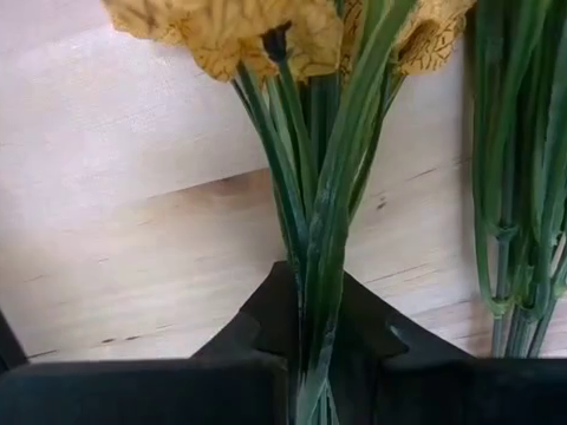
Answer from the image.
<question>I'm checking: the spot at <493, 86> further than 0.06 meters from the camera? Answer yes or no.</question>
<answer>yes</answer>
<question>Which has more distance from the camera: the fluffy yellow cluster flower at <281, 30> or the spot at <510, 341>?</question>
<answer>the spot at <510, 341></answer>
